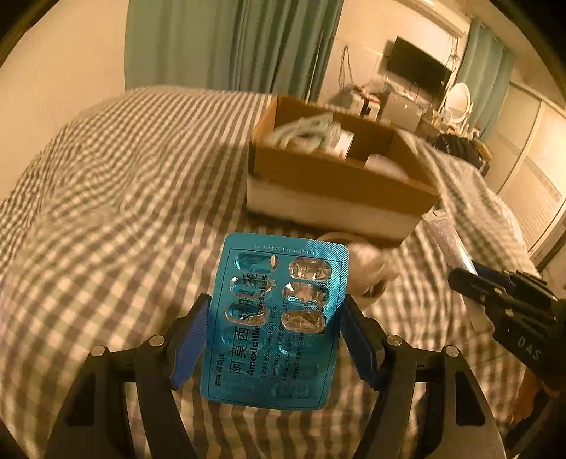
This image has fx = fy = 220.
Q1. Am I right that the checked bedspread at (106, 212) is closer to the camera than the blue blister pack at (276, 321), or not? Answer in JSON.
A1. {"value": false}

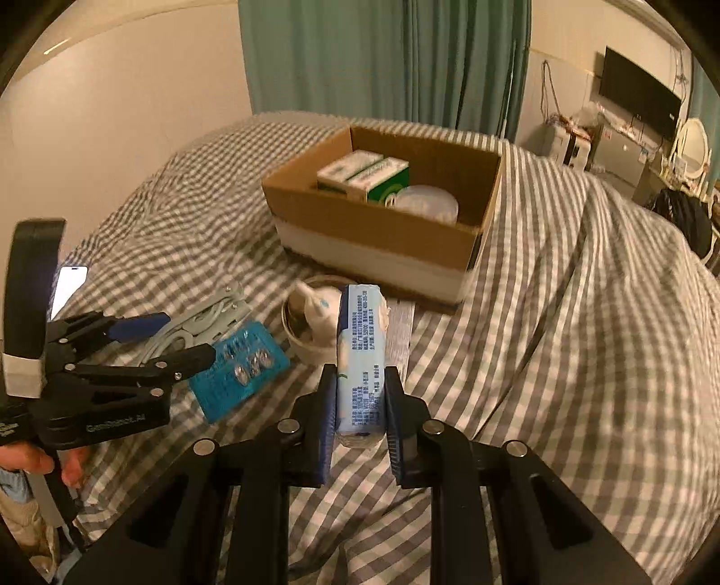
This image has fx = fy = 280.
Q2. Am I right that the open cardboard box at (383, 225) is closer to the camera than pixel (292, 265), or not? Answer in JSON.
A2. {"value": true}

